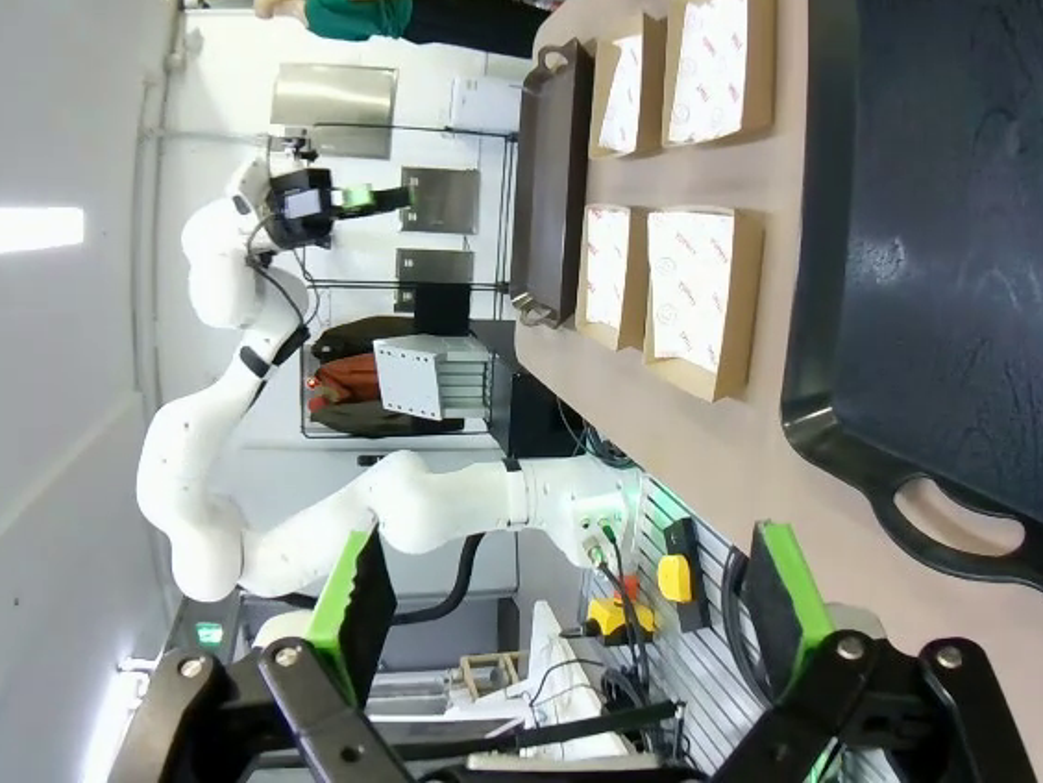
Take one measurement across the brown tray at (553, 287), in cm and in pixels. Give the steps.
True span: about 41.2 cm
Edge pixels: (542, 322), (560, 47)
Apparent span = sqrt((560 - 542)^2 + (322 - 47)^2) = 276 px
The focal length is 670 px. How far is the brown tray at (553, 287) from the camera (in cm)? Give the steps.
Distance = focal length * true span / apparent span = 670 * 41.2 / 276 = 100.0 cm
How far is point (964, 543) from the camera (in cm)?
27.9
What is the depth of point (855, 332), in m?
0.372
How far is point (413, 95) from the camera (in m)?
4.135
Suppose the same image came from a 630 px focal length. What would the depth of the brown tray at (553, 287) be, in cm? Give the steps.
Distance = focal length * true span / apparent span = 630 * 41.2 / 276 = 94.0 cm
